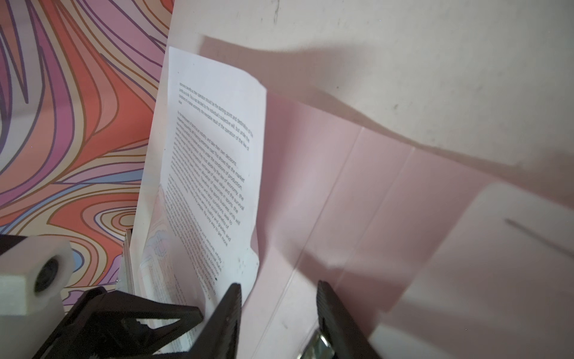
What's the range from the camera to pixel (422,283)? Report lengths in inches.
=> around 2.6 in
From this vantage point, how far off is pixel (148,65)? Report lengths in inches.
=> around 16.2 in
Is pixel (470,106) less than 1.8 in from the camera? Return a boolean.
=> false
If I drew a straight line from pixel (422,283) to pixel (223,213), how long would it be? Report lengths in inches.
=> around 5.0 in
